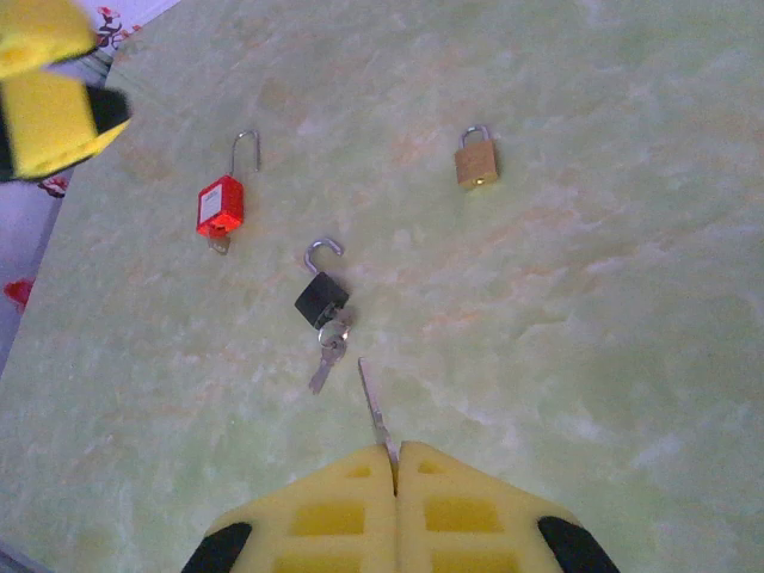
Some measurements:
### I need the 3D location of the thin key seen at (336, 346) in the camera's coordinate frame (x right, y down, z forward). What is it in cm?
[-3.3, 3.9, 30.8]

